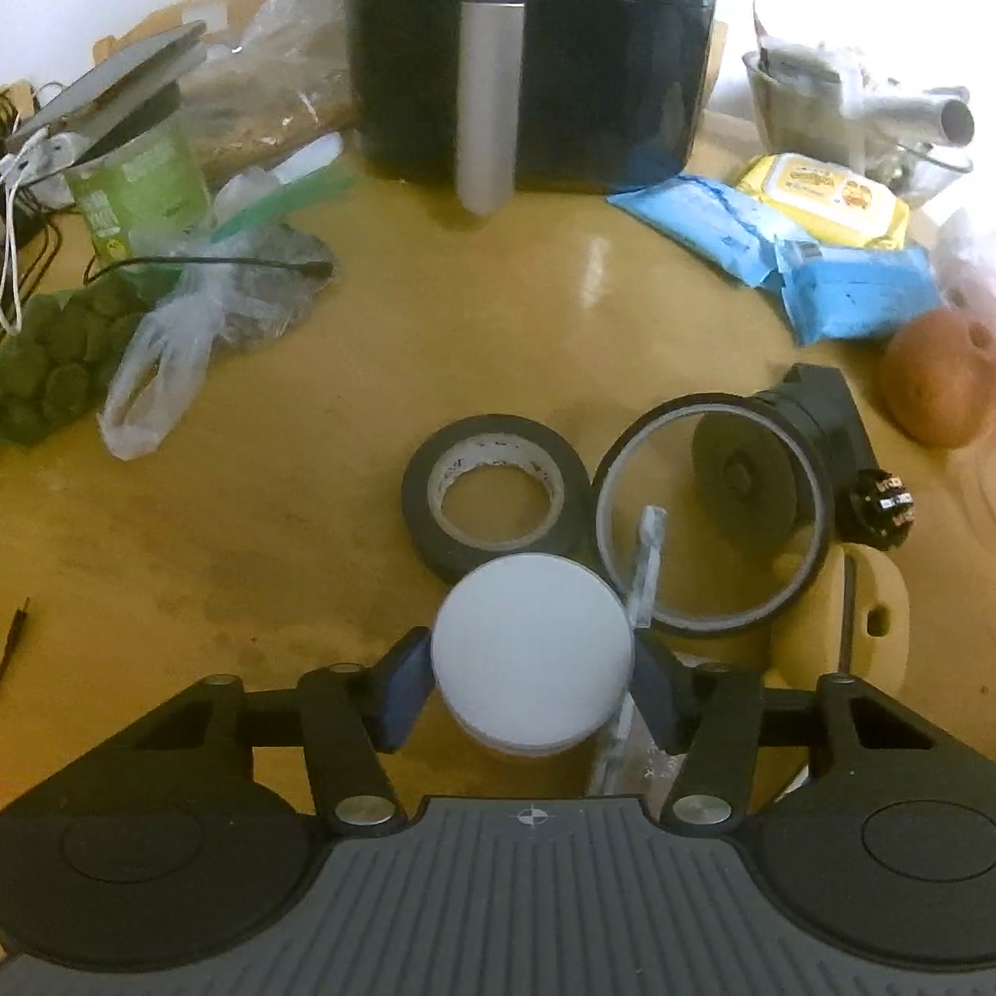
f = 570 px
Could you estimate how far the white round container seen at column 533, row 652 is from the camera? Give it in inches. Roughly 5.4 in from the viewpoint.
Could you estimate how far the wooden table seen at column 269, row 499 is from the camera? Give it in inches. Roughly 9.1 in from the viewpoint.
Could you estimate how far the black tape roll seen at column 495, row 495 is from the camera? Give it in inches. Roughly 9.3 in from the viewpoint.
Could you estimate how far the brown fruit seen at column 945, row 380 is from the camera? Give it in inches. Roughly 9.0 in from the viewpoint.
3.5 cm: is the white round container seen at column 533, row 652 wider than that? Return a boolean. true
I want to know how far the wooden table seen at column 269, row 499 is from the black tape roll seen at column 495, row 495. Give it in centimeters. Best guess: 9.9 cm.
